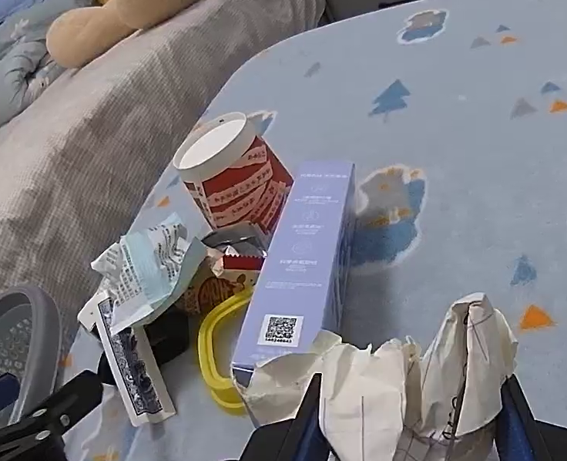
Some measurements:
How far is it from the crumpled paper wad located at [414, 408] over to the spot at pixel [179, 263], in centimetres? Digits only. 19
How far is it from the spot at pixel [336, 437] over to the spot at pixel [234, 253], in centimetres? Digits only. 19
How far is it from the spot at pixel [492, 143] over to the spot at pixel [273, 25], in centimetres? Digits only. 96
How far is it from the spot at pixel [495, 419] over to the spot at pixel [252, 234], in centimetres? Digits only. 20
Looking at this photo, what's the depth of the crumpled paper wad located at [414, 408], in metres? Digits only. 0.10
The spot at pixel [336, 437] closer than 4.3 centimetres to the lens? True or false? false
